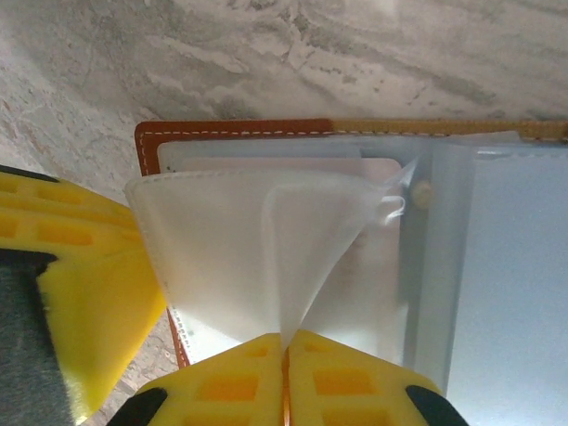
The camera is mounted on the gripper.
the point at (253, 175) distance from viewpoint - 9 cm
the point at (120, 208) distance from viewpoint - 10 cm
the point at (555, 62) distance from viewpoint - 6 cm
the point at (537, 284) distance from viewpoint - 7 cm
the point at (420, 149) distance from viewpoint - 8 cm
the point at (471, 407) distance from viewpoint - 9 cm
